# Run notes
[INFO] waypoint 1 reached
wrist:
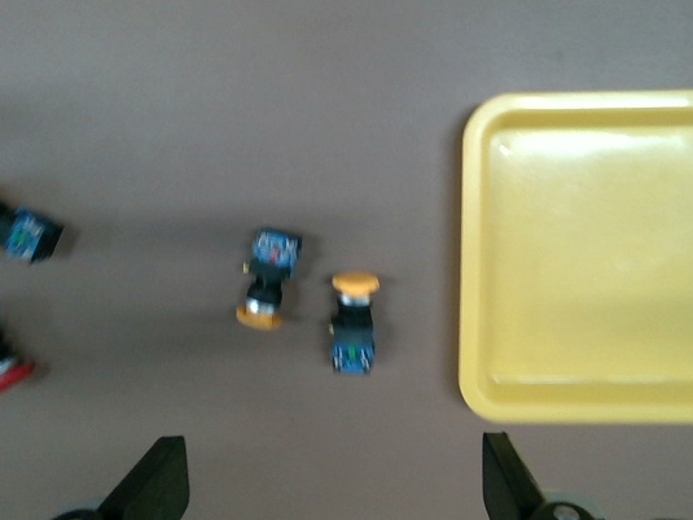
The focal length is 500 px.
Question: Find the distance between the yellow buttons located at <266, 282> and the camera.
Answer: 41.4 centimeters.

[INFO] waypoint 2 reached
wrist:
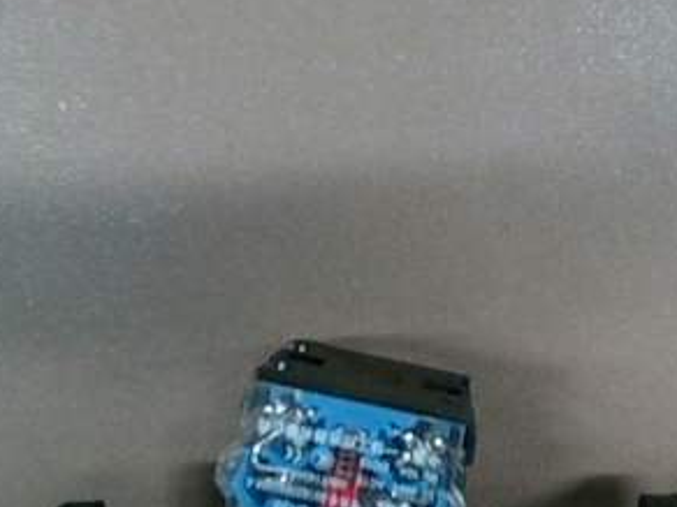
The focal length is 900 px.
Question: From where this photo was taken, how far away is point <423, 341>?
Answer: 15.8 centimeters.

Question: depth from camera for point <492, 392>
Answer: 15.7 centimeters.

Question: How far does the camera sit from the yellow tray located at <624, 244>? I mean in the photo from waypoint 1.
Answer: 40.7 centimeters.

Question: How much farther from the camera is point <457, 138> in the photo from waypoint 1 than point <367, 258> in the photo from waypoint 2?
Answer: 24.8 centimeters.

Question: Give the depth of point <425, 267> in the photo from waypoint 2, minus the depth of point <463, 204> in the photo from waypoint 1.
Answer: -23.9 centimeters.

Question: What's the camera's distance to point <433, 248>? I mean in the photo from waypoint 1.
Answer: 42.5 centimeters.

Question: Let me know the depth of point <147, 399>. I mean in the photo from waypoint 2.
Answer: 16.8 centimeters.

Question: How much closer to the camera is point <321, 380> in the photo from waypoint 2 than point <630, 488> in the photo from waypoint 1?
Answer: 30.1 centimeters.

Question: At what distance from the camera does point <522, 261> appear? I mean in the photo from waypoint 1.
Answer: 41.8 centimeters.

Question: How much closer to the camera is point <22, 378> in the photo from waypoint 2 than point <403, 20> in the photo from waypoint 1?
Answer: 22.1 centimeters.

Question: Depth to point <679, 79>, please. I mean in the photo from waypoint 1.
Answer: 38.0 centimeters.

